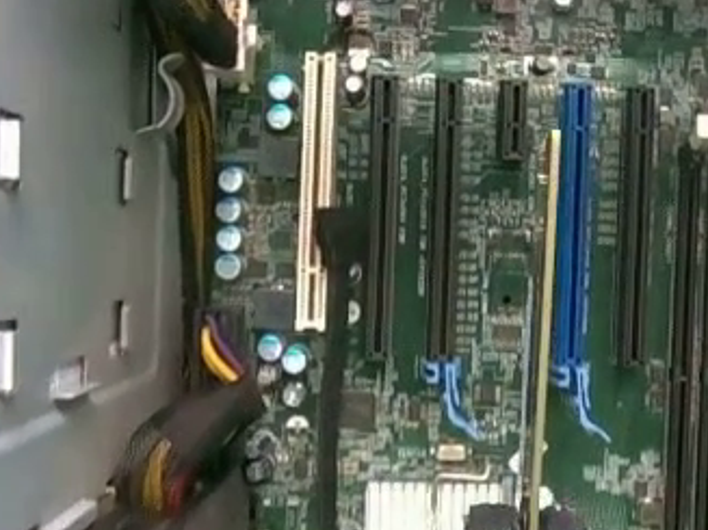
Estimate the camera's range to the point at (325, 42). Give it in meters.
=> 0.279 m
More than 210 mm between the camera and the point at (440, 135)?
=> yes
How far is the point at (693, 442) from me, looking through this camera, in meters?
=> 0.270 m
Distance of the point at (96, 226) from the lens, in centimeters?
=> 20.9 cm
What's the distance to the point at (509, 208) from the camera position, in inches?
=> 10.8 in
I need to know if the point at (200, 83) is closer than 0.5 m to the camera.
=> yes
